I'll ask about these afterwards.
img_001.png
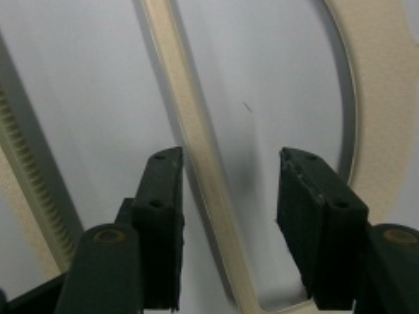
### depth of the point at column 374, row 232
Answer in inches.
2.7 inches from the camera.

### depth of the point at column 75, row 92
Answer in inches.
Roughly 4.3 inches from the viewpoint.

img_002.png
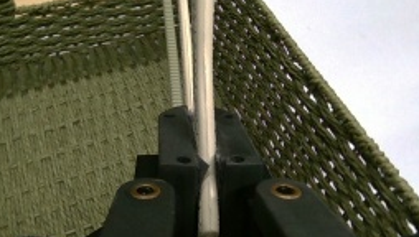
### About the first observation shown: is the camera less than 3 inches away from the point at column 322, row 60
No.

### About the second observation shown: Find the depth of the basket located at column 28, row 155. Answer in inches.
It's roughly 11.5 inches from the lens.

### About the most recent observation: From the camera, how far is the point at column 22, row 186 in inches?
Its depth is about 10.8 inches.

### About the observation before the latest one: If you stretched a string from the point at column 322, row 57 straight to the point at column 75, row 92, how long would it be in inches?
roughly 2.9 inches

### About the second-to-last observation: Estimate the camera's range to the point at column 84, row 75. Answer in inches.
Close to 4.3 inches.

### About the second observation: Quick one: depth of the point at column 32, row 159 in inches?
11.4 inches, roughly.

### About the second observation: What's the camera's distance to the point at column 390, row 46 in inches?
Roughly 17.7 inches.

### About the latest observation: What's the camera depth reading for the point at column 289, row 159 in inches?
It's 10.9 inches away.

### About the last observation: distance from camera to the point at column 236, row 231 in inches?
The point at column 236, row 231 sits about 3.4 inches away.

